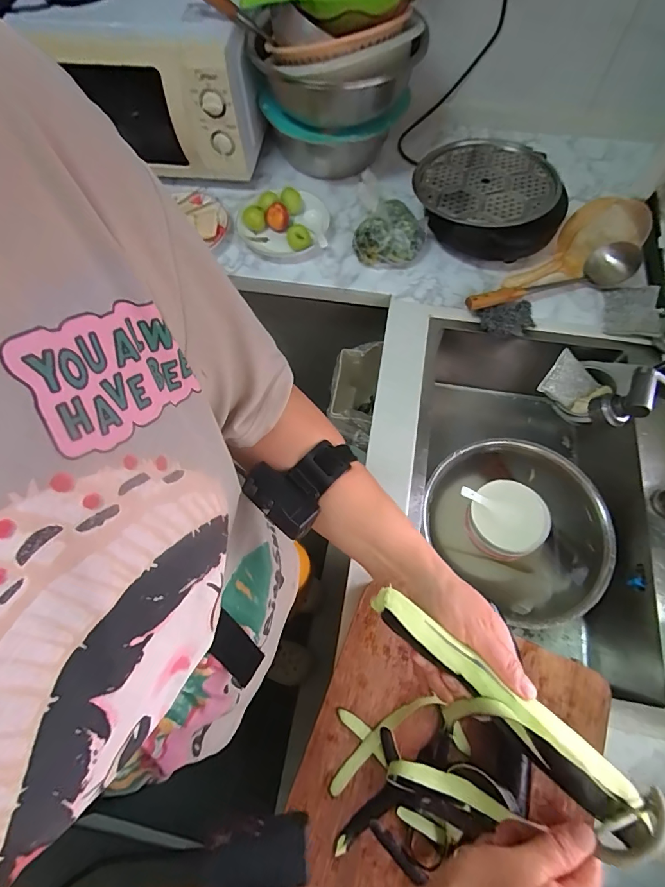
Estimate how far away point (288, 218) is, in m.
0.879
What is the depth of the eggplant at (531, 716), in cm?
32.0
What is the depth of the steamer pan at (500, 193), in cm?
86.5
